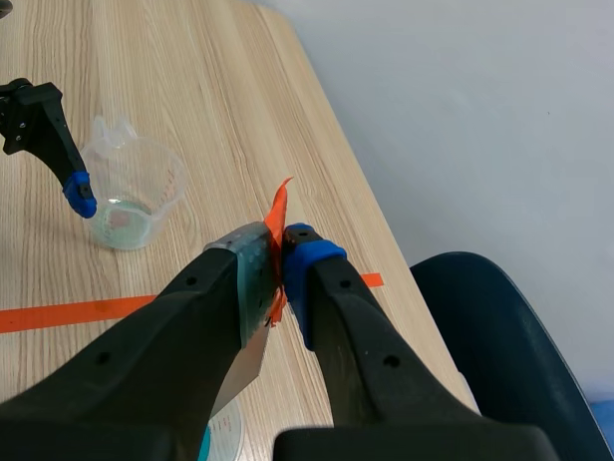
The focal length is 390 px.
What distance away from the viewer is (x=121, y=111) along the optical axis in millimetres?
505

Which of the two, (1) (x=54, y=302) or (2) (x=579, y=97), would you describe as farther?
(2) (x=579, y=97)

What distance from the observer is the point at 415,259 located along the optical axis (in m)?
1.27

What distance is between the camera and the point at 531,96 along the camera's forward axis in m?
0.84

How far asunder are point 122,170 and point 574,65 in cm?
87.5

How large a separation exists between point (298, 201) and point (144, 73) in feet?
0.95

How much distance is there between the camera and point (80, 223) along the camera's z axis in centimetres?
39.9

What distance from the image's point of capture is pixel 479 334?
0.55 m

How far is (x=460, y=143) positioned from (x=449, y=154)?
40 millimetres

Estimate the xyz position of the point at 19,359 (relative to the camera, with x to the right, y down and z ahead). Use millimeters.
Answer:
(-230, 103, 314)

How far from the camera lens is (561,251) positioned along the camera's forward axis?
1108 millimetres

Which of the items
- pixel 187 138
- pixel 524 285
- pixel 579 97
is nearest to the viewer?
pixel 187 138

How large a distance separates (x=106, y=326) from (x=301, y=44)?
2.495 feet

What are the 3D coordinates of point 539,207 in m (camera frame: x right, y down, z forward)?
(0.627, -0.063, 1.025)

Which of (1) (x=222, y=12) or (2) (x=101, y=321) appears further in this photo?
(1) (x=222, y=12)

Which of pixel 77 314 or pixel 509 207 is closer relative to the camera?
pixel 77 314

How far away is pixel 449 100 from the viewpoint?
0.89 meters

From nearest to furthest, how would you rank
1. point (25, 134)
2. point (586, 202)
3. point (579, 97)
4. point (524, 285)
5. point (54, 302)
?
point (25, 134)
point (54, 302)
point (579, 97)
point (586, 202)
point (524, 285)

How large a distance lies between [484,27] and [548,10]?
0.11m

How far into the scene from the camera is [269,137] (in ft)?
2.00

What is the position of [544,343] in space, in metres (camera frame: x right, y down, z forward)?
(0.331, 0.158, 0.528)

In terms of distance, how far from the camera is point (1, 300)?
1.087ft

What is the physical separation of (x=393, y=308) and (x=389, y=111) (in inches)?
22.97
